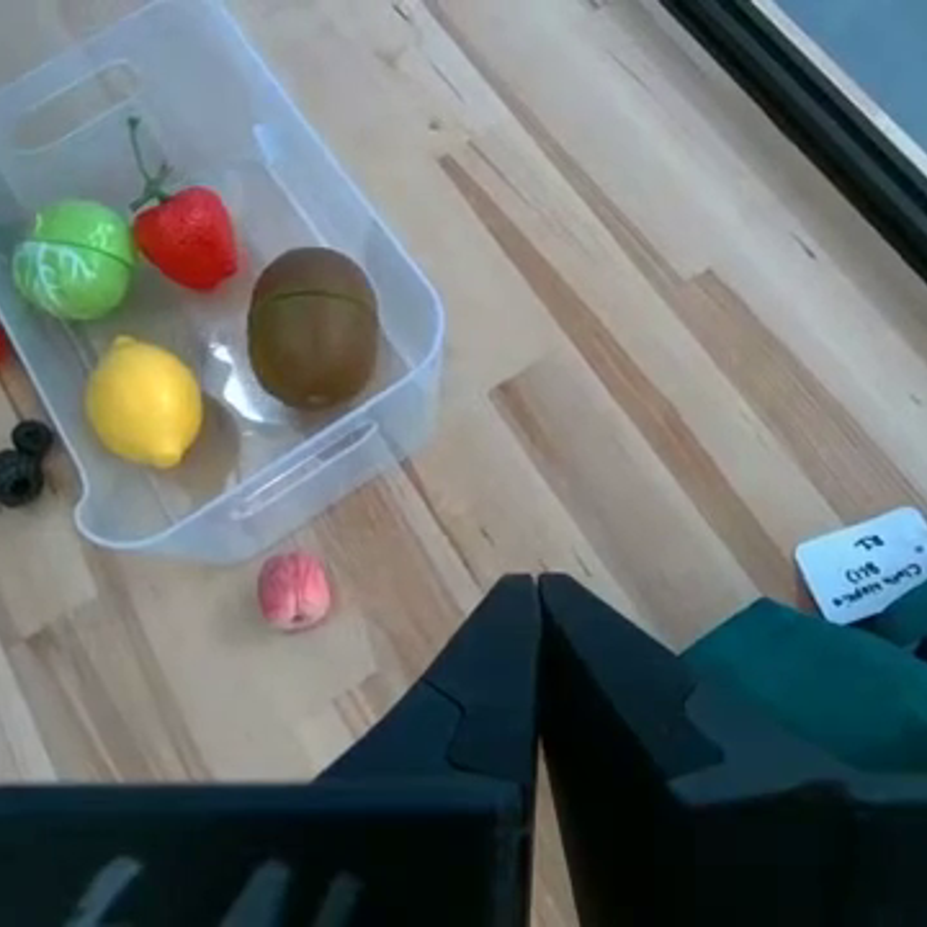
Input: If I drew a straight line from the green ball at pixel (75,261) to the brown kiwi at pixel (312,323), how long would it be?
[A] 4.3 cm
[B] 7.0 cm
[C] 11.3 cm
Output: [C]
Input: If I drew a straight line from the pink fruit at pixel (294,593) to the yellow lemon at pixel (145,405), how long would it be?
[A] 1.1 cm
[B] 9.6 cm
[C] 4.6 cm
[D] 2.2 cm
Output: [B]
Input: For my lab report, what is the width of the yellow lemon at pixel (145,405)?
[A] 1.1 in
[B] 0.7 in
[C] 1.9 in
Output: [C]
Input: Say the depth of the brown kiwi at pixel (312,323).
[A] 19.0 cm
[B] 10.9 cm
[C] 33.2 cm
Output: [C]
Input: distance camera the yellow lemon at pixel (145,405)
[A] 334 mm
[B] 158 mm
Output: [A]
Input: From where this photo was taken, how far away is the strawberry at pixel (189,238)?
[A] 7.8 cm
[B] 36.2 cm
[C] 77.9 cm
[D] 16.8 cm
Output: [B]
